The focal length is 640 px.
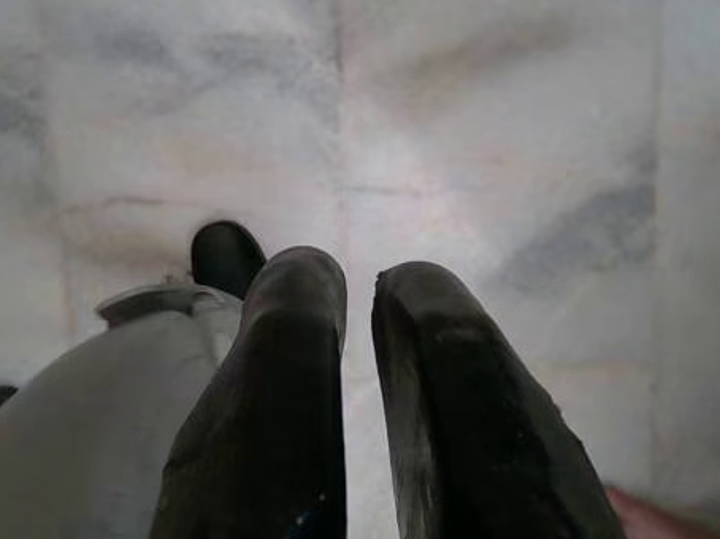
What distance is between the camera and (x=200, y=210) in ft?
2.02

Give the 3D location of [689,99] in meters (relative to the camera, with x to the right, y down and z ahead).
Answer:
(0.330, -0.172, 0.664)

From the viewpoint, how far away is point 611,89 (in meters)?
0.65

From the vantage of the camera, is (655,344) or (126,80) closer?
(126,80)

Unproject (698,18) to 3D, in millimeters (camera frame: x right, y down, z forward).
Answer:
(336, -251, 656)

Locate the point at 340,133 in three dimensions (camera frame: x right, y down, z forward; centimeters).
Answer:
(-2.1, -13.2, 62.4)

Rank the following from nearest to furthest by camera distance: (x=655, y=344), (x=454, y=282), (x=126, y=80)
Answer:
1. (x=454, y=282)
2. (x=126, y=80)
3. (x=655, y=344)

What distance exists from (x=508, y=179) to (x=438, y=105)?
0.10 metres

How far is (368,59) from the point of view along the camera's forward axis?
61.9 centimetres

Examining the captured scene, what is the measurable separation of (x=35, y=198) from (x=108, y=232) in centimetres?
7.6

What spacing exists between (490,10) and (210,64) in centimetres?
27.9

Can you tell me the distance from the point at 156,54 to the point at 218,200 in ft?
0.49

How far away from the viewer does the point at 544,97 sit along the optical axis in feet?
2.12

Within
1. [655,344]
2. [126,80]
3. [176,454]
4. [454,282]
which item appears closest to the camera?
[176,454]

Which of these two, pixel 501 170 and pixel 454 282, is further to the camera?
pixel 501 170

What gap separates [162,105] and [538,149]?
37.3 cm

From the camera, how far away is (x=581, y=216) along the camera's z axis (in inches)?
26.17

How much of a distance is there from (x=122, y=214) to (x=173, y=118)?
10.6cm

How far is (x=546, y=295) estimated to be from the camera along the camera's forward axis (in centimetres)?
67.0

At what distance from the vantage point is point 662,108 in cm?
66.2

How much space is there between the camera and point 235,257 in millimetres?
597

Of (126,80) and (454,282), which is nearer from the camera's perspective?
(454,282)

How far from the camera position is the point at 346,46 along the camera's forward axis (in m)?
0.61
